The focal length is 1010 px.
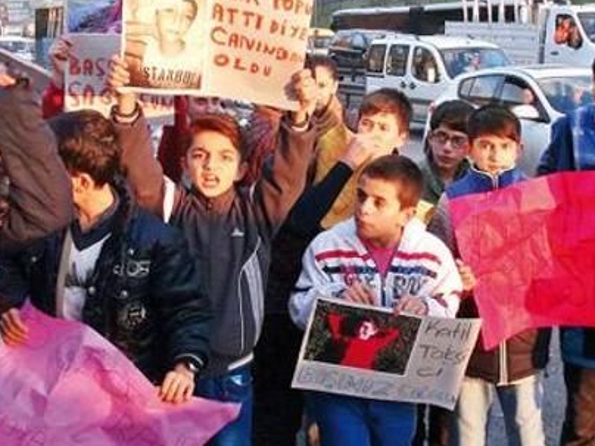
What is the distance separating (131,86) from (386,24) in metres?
31.5

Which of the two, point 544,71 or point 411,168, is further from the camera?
point 544,71

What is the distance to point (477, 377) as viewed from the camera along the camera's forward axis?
357 centimetres

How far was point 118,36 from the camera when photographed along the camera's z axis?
4.48m

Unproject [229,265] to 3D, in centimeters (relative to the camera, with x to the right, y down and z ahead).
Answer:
(-23, 14, 343)

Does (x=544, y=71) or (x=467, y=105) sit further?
(x=544, y=71)

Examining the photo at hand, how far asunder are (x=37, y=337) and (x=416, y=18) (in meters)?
30.3

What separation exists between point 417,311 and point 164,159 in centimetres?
171

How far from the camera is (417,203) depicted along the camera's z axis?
343 cm

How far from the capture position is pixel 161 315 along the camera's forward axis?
3194 mm

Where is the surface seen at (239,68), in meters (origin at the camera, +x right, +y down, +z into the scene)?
(-0.22, -0.59, 3.86)

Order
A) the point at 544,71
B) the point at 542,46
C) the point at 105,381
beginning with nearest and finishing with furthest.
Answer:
the point at 105,381, the point at 544,71, the point at 542,46

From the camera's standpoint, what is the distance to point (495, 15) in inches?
1014

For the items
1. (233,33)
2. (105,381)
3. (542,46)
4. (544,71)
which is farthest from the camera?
(542,46)

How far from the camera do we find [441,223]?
146 inches

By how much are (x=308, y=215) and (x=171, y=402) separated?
0.87 metres

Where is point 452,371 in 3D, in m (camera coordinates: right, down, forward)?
(0.52, 0.50, 3.37)

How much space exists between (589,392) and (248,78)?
1.74 metres

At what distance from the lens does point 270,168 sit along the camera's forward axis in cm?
363

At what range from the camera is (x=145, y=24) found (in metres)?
3.74

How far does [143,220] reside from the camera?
3.16 m

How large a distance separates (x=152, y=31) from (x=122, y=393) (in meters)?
1.37

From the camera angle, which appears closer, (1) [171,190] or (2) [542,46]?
(1) [171,190]
